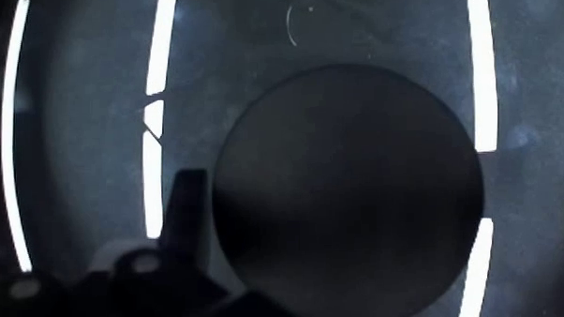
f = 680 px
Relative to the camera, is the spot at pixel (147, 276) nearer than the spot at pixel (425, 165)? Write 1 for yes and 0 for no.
1
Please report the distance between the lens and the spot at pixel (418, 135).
14.6 cm
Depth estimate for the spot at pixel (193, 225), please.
13.0 cm
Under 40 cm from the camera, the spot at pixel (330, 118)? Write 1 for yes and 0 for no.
1
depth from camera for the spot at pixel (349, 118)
14.7 cm
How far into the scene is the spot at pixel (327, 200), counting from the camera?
14.8 cm
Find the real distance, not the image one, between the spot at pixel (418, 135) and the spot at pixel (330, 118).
1.9 cm
